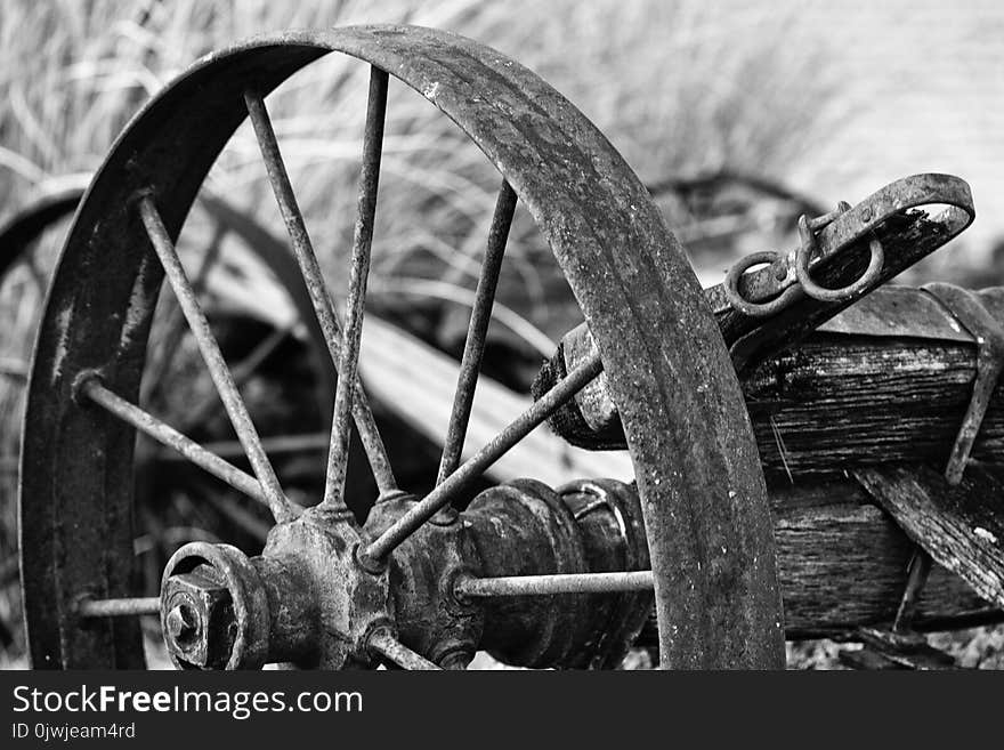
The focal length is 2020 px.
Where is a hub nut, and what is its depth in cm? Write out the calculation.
Pixel: (199, 619)
Edge pixels: (191, 572), (208, 668)
Size in the image = √((208 − 191)² + (668 − 572)²) = 97 px
Real size ≈ 5.6 cm
Depth = focal length × real size ÷ size in the image = 2020 × 5.6 ÷ 97 = 116.6 cm
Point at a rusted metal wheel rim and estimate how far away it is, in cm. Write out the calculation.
Pixel: (585, 249)
Edge pixels: (55, 295), (739, 392)
Size in the image = √((739 − 55)² + (392 − 295)²) = 691 px
Real size ≈ 37.2 cm
Depth = focal length × real size ÷ size in the image = 2020 × 37.2 ÷ 691 = 108.7 cm
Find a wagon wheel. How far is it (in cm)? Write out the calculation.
Pixel: (403, 540)
Edge pixels: (43, 346), (762, 483)
Size in the image = √((762 − 43)² + (483 − 346)²) = 732 px
Real size ≈ 42.4 cm
Depth = focal length × real size ÷ size in the image = 2020 × 42.4 ÷ 732 = 117.0 cm
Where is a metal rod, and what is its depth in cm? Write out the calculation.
Pixel: (356, 289)
Edge pixels: (332, 505), (380, 70)
Size in the image = √((380 − 332)² + (505 − 70)²) = 438 px
Real size ≈ 25.9 cm
Depth = focal length × real size ÷ size in the image = 2020 × 25.9 ÷ 438 = 119.4 cm
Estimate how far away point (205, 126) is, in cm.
136.4
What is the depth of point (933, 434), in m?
1.292
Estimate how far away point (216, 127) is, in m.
1.368
